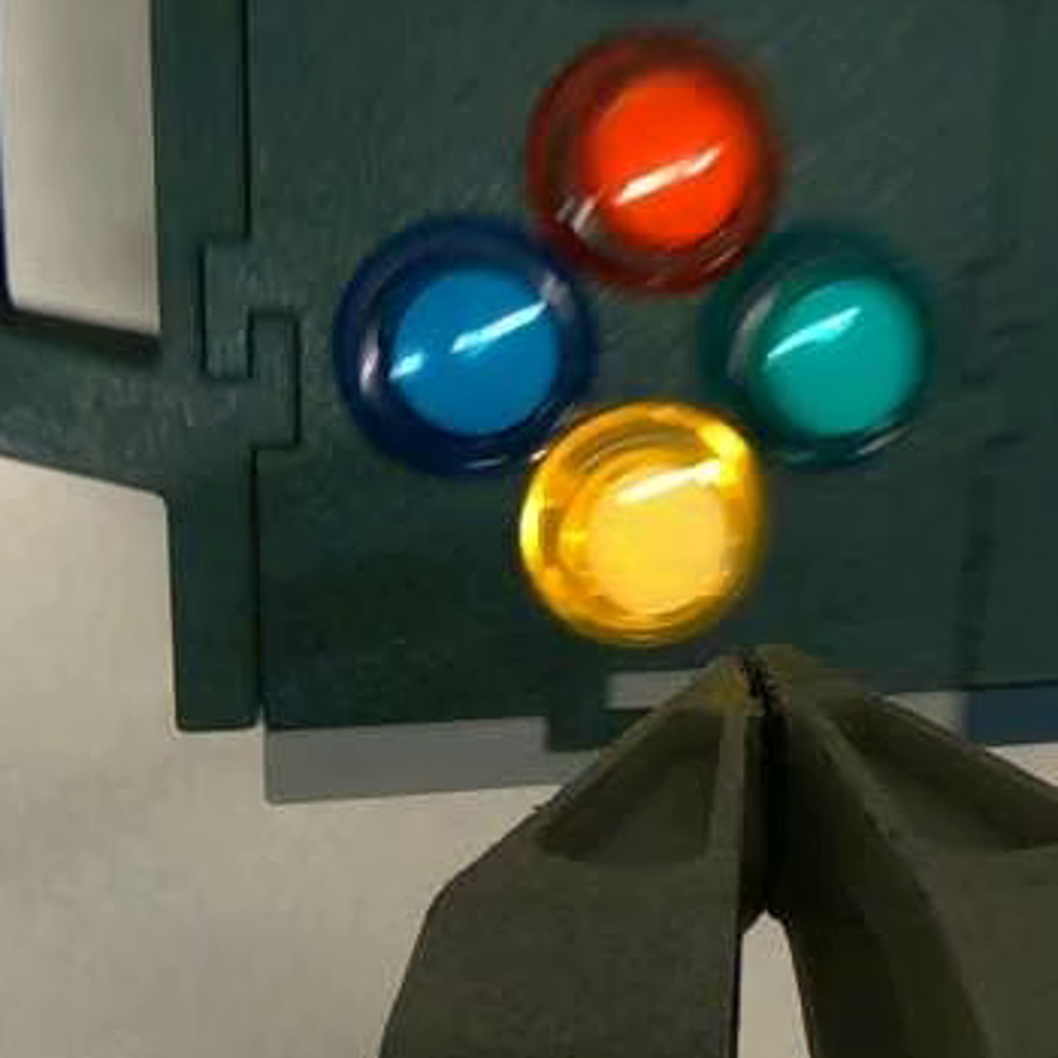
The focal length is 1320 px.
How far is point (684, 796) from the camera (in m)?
0.099
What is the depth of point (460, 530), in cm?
17.0
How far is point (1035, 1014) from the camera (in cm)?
7.1
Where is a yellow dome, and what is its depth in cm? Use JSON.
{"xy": [648, 518], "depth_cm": 17.0}
